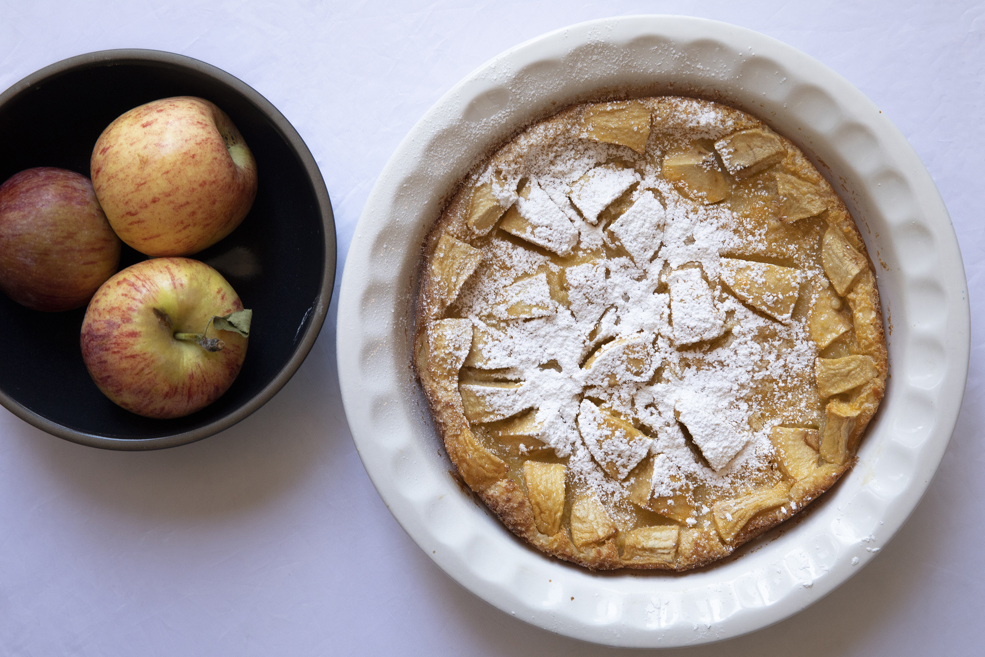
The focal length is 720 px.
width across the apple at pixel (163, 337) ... 7 cm
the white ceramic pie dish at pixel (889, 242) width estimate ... 27 cm
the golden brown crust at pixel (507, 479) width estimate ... 21 cm
